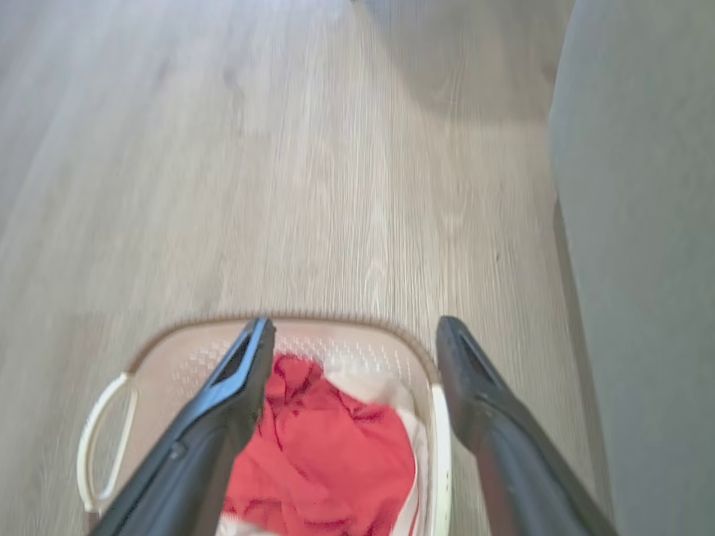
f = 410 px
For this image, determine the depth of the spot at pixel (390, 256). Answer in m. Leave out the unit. 0.533
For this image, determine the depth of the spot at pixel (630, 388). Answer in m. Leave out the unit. 0.260
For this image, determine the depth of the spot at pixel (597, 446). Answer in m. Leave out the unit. 0.394
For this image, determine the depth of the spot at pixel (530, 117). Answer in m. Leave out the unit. 0.570
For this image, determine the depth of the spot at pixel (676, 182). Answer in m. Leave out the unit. 0.203
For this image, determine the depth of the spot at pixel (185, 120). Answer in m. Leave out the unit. 0.751
